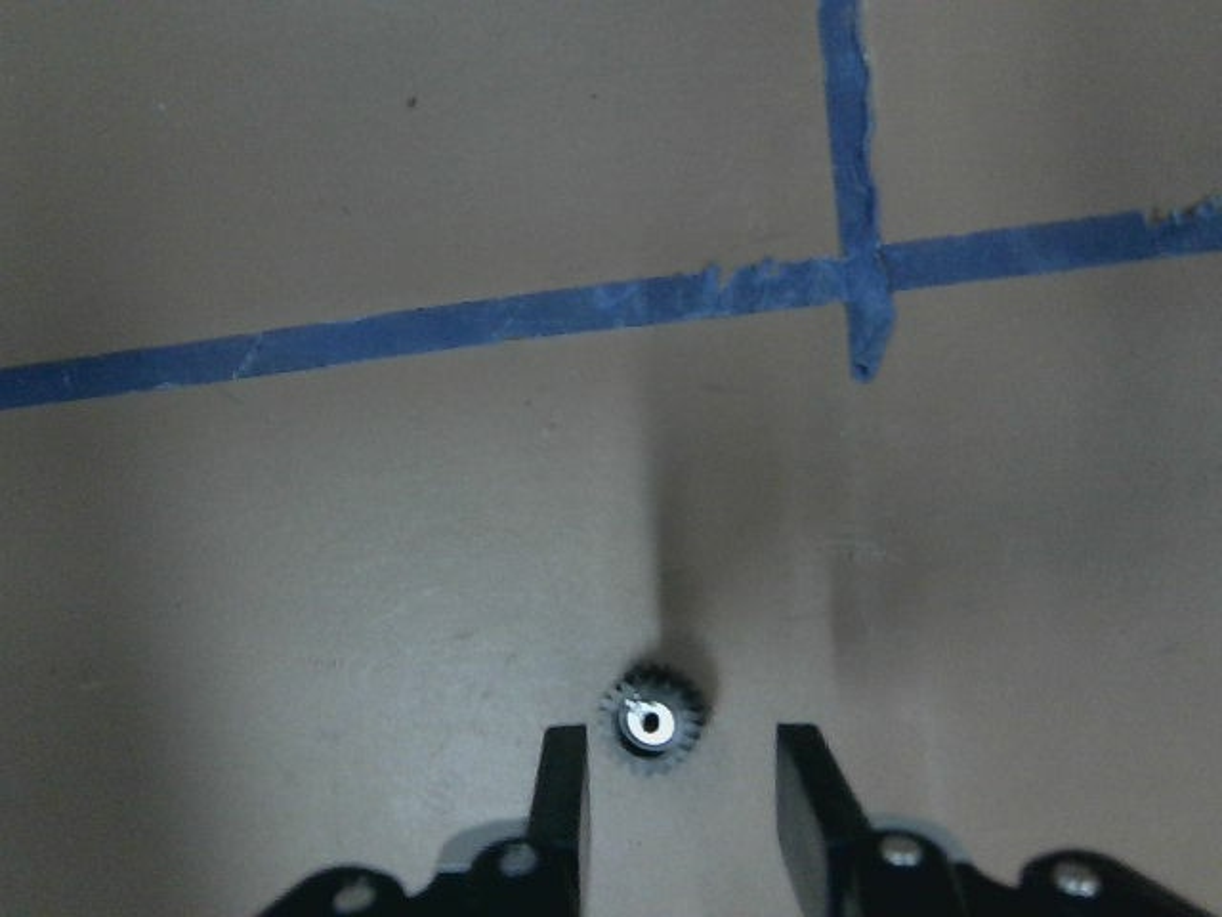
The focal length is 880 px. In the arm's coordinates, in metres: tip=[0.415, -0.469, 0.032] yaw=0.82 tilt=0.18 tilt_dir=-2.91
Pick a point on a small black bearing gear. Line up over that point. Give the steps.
Small black bearing gear: pixel (650, 721)
Where the gripper would land: (693, 730)
Offset right in the picture ≈ -0.010 m
Offset up in the picture ≈ 0.002 m
Picture right, in the arm's axes = (cos(yaw), sin(yaw)) = (cos(0.82), sin(0.82)) = (0.682, 0.731)
Picture up, in the arm's axes = (-sin(yaw), cos(yaw)) = (-0.731, 0.682)
Move = offset right * picture right + offset up * picture up = -0.010 * (0.682, 0.731) + 0.002 * (-0.731, 0.682) = (-0.008, -0.006) m
Target = tip + move = (0.415, -0.469) + (-0.008, -0.006) = (0.407, -0.475) m
Distance to move = sqrt((-0.008)^2 + (-0.006)^2) = 0.010 m
Lined up before moving (within 0.02 m)? 0.010 < 0.02, so yes
